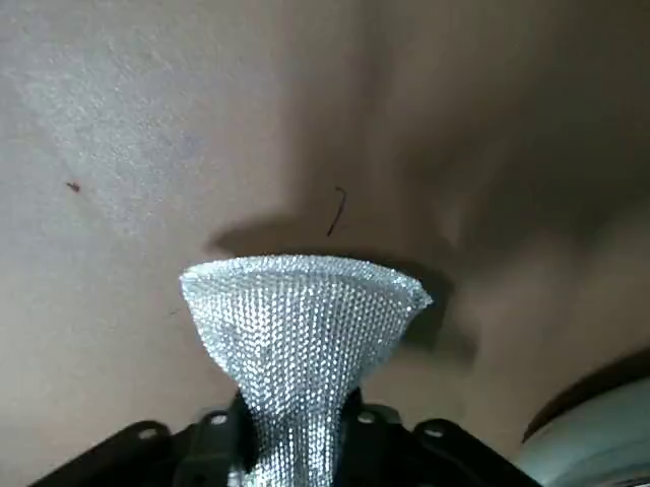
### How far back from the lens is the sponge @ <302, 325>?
11.6 cm

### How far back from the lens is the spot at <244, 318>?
12.0 cm

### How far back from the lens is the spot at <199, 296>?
12.7 cm

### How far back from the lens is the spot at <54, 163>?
11.7 cm

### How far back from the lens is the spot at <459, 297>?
14.8 cm

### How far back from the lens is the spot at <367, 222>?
12.6 cm

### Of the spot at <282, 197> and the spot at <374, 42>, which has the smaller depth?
The spot at <374, 42>

